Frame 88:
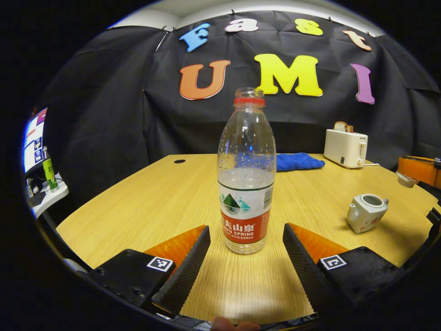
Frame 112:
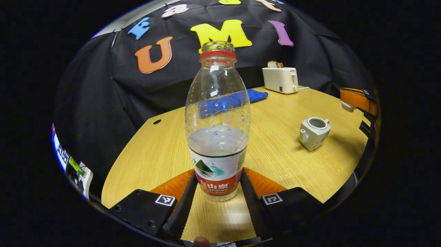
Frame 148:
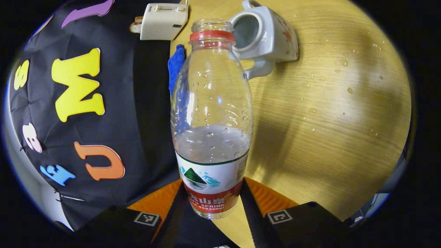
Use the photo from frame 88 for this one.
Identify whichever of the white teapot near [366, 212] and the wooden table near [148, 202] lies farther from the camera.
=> The wooden table
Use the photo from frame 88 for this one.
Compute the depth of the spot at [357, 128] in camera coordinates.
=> 49.9 centimetres
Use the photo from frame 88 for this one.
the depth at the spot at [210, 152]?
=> 77.1 centimetres
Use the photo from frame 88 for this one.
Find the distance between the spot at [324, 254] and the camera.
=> 6.7 centimetres
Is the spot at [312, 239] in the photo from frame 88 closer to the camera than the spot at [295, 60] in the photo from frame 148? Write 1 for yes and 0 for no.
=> 1
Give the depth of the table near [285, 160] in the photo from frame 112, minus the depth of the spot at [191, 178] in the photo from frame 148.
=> 7.9 centimetres
